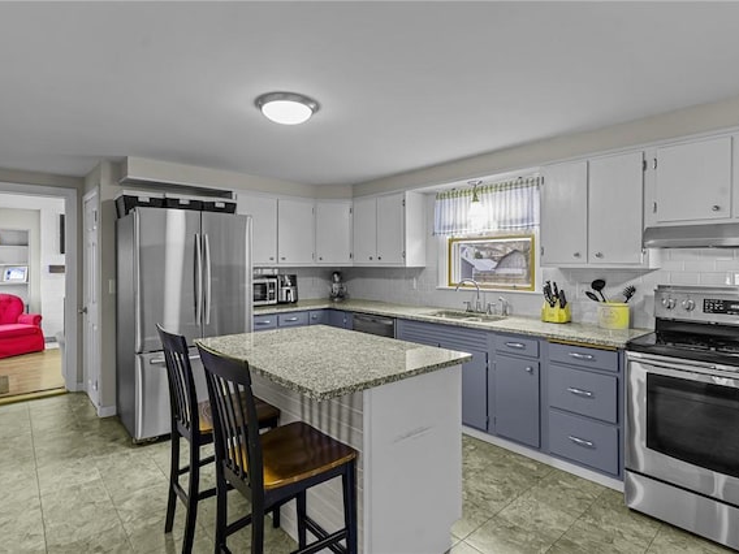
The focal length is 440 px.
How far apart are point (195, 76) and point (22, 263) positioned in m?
6.89

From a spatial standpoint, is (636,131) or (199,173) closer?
(636,131)

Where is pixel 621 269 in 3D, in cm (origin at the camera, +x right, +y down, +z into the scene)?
(179, -5, 312)

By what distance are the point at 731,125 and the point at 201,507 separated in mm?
3717

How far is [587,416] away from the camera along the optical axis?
9.17ft

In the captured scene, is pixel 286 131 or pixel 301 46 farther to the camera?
pixel 286 131

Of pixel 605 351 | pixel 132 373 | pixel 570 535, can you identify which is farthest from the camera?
pixel 132 373

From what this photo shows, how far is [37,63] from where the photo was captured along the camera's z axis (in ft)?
6.62

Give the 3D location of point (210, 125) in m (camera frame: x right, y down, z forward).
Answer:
(-1.07, -1.02, 2.92)

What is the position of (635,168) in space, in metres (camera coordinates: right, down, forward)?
(1.72, -0.70, 2.85)

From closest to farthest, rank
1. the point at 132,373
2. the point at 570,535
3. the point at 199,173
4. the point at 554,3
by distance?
the point at 554,3, the point at 570,535, the point at 132,373, the point at 199,173

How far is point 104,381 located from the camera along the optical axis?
12.8 feet

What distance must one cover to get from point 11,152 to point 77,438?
2.42 meters

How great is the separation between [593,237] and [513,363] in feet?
3.44

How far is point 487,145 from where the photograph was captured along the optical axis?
11.2 ft

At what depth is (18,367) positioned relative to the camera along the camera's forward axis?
5588mm

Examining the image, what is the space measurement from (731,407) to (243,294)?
11.1 feet

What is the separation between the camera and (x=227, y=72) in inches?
83.6

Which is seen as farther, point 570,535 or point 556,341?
point 556,341

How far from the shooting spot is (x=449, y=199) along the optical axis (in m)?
4.36

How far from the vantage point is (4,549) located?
6.93ft

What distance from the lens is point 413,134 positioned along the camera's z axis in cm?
319

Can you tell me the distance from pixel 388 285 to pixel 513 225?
170cm
